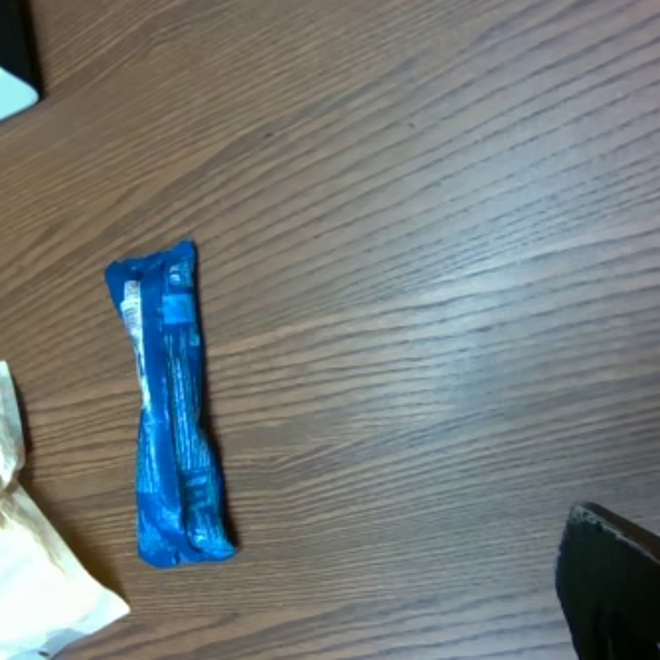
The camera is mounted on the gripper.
where's the blue packet seen at [182, 538] from the tool tip, lateral vertical and depth
Tell me briefly.
Estimate: 4.0 cm to the left, 22.6 cm down and 22.6 cm forward.
